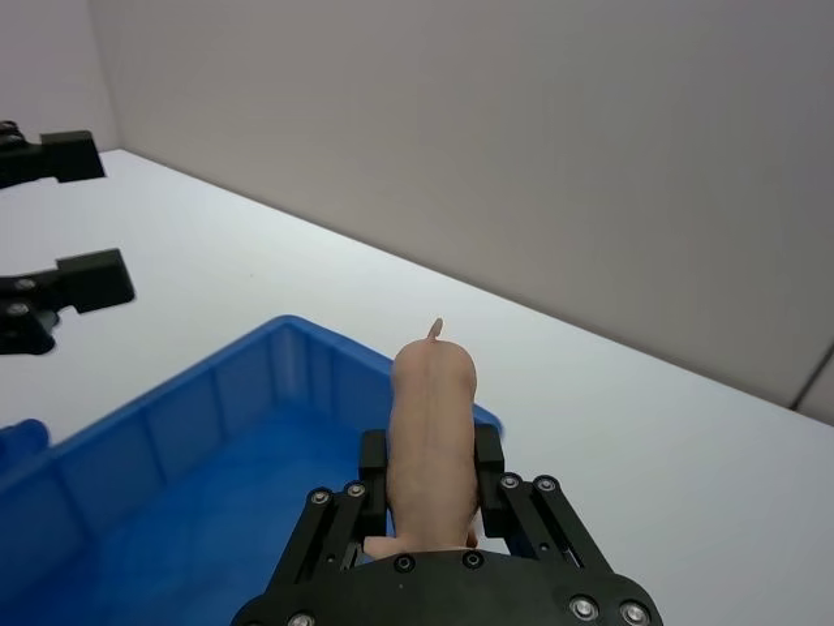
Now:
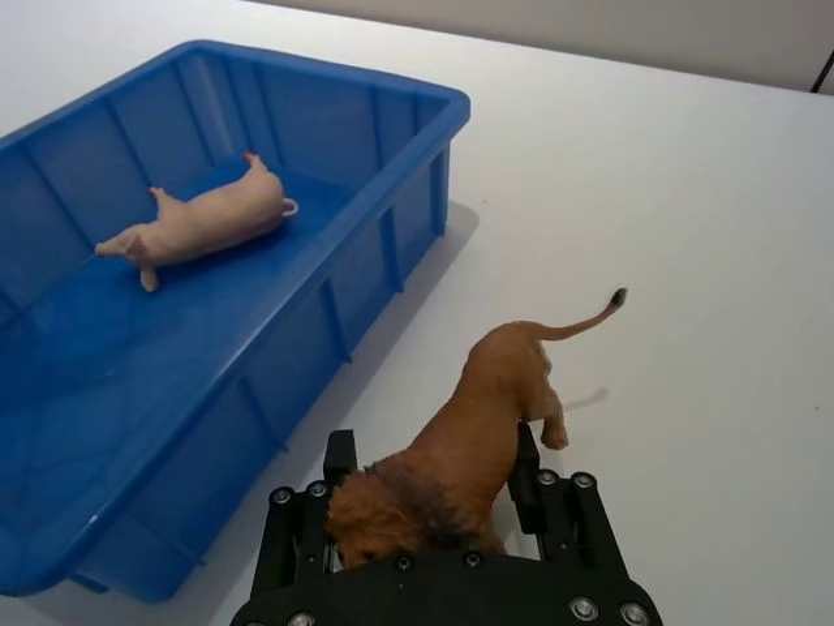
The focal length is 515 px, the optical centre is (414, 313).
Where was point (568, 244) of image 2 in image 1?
hidden
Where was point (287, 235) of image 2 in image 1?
hidden
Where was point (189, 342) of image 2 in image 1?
[235, 602]
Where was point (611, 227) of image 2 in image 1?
[611, 531]
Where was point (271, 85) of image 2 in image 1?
[342, 366]
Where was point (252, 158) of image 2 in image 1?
hidden
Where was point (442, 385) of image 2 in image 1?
out of view
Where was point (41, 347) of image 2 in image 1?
[106, 586]
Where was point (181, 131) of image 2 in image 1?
[259, 384]
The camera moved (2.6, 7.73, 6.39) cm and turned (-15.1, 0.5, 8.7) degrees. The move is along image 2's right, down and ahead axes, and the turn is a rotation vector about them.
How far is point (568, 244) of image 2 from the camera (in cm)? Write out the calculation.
Same point in image 1: hidden, so can't triangulate
Depth ≈ 27.5 cm
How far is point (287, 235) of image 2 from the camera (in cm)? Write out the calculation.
Same point in image 1: hidden, so can't triangulate
Depth ≈ 28.4 cm
